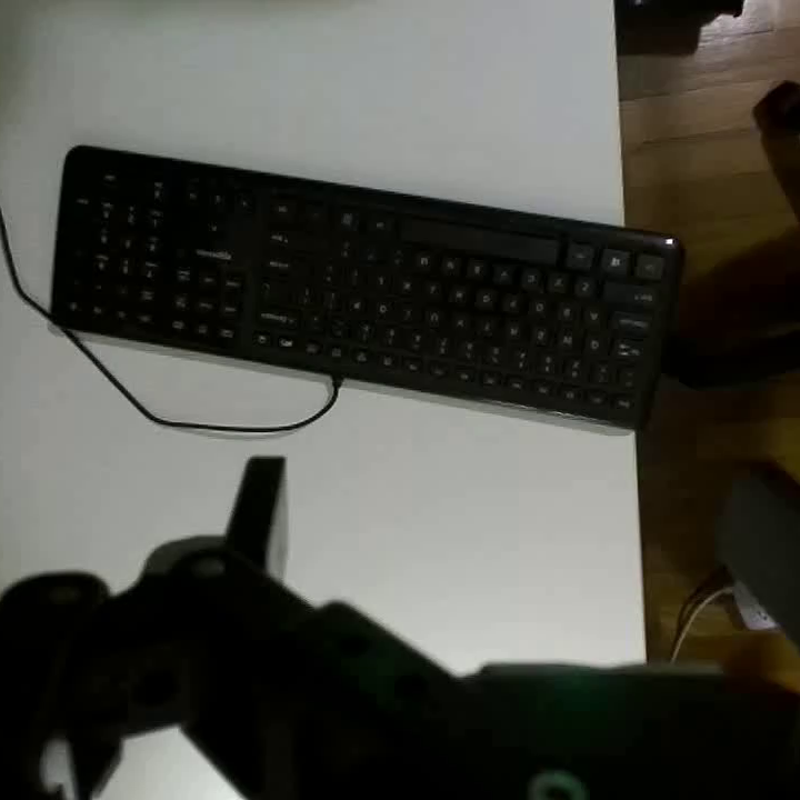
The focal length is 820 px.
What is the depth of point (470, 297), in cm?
58.3
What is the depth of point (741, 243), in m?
1.251
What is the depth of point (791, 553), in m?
0.136
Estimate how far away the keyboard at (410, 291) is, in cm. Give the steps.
Real size: about 45.4 cm
Edge pixels: (55, 231), (664, 335)
Size in the image = sqrt((664 - 55)^2 + (335 - 231)^2) = 618 px
Depth = focal length * real size / size in the image = 820 * 45.4 / 618 = 60.2 cm
